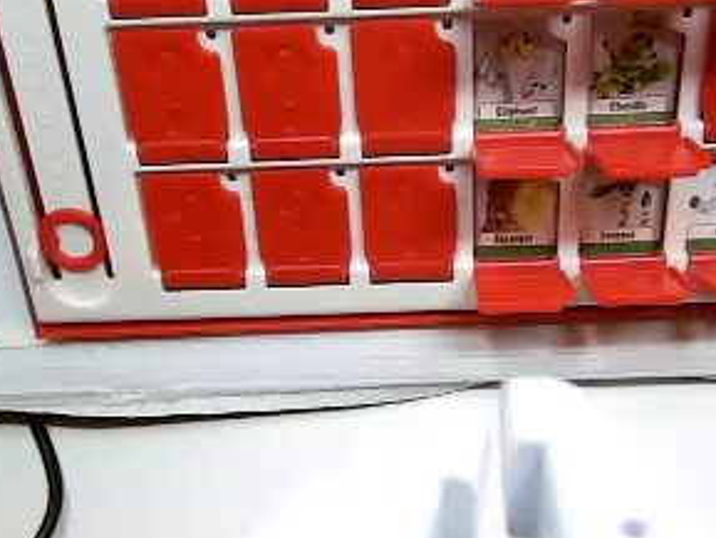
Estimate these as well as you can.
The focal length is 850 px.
**Question:** what depth is the red-and-white game board at (3, 53) at
Round it.
**Answer:** 24 cm

**Question:** Distance from camera to point (308, 58): does it exceed 9.4 cm?
**Answer:** yes

**Question:** The red-and-white game board at (3, 53) and point (239, 28): distance? Round it.
**Answer:** 6 cm

**Question:** Can you tell if point (169, 516) is more than 60 cm away from the camera?
**Answer:** no

